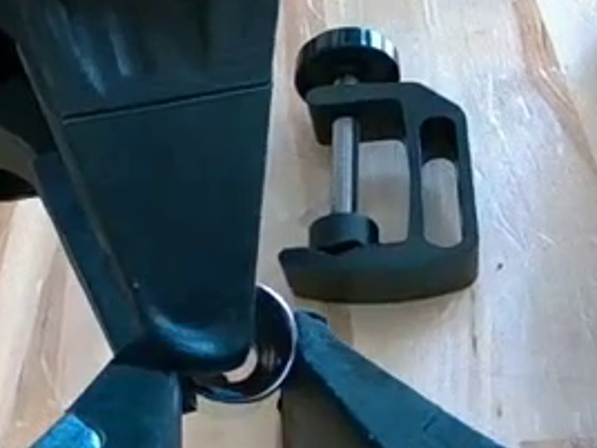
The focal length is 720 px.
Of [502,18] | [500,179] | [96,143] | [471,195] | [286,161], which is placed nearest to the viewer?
[96,143]

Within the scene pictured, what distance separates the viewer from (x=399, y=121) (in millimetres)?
270

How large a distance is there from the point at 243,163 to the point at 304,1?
0.928 feet

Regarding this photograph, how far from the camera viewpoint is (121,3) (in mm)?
98

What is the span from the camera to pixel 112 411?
0.238 ft

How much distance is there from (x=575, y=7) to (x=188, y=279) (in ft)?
0.903

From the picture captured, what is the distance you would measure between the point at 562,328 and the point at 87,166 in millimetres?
187

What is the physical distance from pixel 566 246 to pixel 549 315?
0.027m

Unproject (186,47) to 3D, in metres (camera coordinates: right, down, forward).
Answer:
(-0.016, -0.024, 0.098)

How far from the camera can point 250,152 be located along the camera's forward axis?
0.098 meters

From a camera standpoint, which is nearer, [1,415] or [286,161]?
[1,415]

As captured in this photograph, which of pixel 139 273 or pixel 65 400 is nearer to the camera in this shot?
pixel 139 273

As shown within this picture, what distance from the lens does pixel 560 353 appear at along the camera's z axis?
0.234m

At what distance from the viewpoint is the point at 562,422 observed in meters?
0.222

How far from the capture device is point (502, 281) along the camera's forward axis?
9.92 inches

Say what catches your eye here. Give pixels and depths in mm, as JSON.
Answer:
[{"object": "black C-clamp", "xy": [386, 190], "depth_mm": 271}]

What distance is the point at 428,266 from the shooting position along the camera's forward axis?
0.237 meters

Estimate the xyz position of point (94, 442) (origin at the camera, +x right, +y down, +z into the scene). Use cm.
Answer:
(-1.9, 2.0, 6.5)
